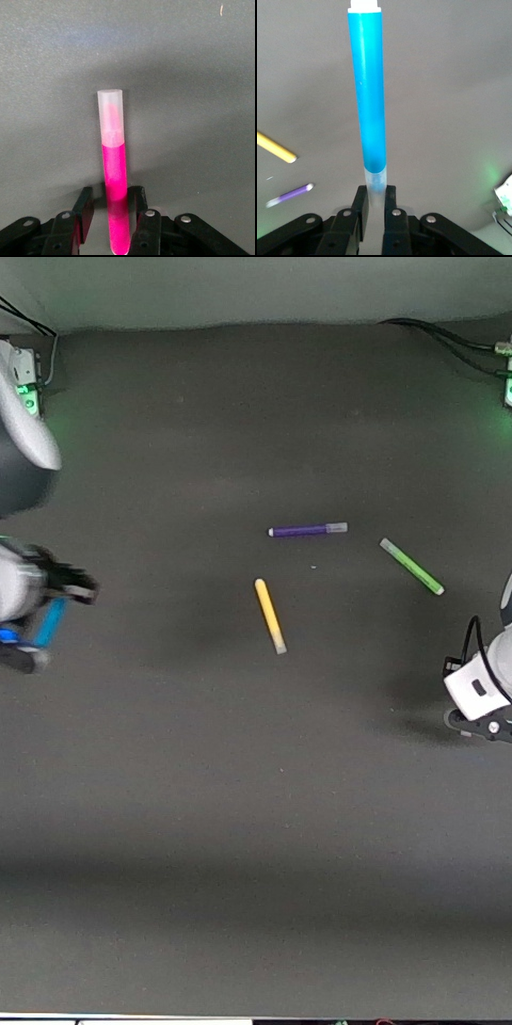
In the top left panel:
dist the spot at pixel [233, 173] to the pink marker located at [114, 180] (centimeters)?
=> Best guess: 9.5 cm.
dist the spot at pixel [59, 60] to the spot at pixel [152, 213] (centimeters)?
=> Best guess: 11.0 cm.
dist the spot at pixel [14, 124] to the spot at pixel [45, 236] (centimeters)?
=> Best guess: 7.8 cm.
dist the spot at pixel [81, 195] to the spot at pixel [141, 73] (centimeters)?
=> Best guess: 9.4 cm.
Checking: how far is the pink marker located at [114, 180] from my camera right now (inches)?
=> About 5.6 in.
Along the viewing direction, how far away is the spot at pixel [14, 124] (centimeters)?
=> It's roughly 14.3 cm from the lens.
